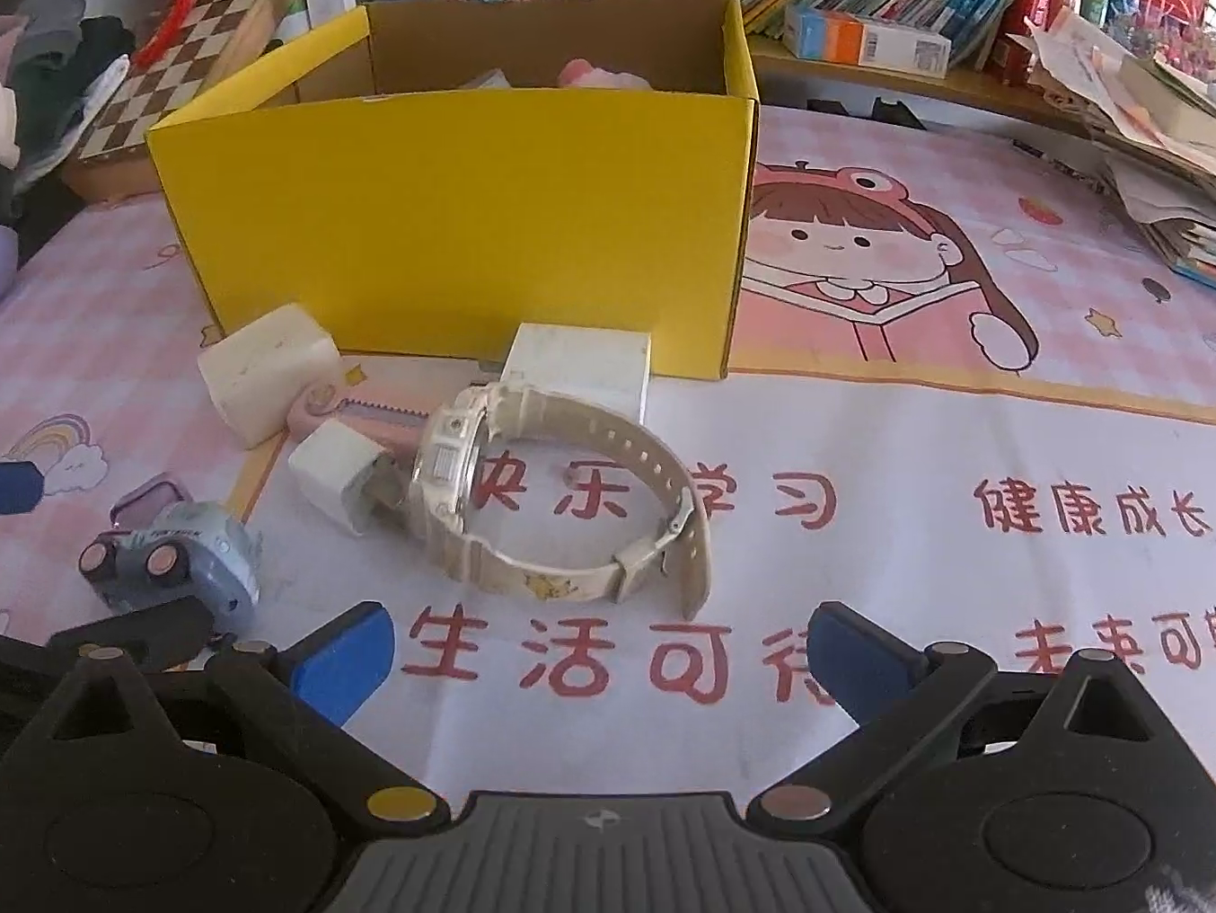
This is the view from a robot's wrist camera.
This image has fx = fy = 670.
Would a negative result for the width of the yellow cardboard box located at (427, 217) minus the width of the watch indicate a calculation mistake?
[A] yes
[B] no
[A]
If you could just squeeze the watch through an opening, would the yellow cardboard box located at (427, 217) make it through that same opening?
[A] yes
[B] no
[B]
